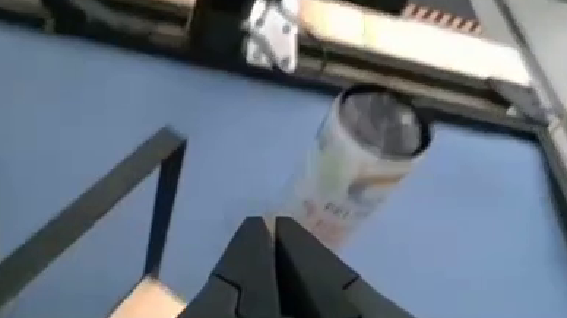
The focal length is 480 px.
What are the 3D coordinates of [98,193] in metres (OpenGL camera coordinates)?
(-0.063, -0.012, -0.155)

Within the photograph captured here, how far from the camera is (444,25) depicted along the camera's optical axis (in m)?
2.47

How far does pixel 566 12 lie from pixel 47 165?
336.0cm

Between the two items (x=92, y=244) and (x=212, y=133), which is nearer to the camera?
(x=92, y=244)

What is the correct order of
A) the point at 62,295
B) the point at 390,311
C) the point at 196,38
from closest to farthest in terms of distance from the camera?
the point at 390,311, the point at 62,295, the point at 196,38

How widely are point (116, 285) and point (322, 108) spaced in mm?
273

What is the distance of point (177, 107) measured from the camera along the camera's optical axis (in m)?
0.43

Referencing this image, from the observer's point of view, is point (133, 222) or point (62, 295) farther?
point (133, 222)

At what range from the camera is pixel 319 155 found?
0.910 ft

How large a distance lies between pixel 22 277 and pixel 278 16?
1.463 ft

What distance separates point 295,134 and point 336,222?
165 mm

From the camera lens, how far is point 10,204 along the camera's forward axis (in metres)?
0.32

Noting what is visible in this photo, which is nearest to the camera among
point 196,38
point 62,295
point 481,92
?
point 62,295

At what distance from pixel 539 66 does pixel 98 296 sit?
2.66 meters

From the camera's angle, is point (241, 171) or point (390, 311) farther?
point (241, 171)

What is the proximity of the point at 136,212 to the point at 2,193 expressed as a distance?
3.86 inches

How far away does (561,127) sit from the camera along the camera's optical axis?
222.8cm

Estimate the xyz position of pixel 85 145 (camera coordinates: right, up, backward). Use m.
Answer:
(-0.163, 0.011, -0.373)

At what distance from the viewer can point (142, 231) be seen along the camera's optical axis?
1.125 feet

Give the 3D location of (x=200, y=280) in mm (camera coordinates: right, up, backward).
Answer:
(-60, -87, -334)

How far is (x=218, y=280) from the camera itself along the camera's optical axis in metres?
0.07

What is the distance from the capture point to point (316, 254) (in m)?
0.09

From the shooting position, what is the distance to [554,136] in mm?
556
